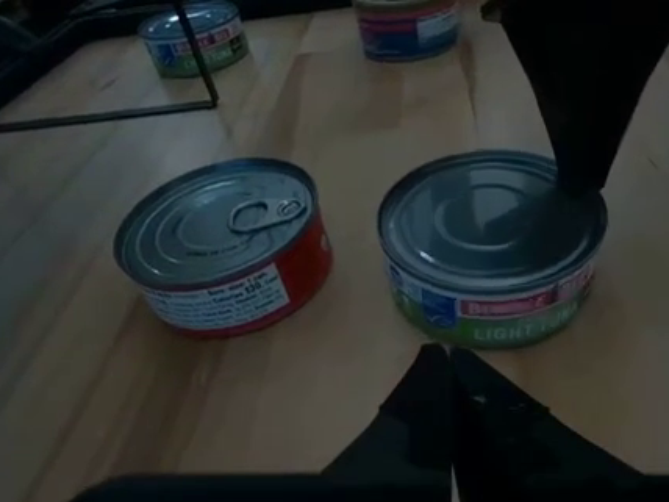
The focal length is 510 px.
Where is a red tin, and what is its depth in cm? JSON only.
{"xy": [228, 249], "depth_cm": 19.9}
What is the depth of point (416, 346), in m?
0.190
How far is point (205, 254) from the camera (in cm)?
19.8
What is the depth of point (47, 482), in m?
0.166
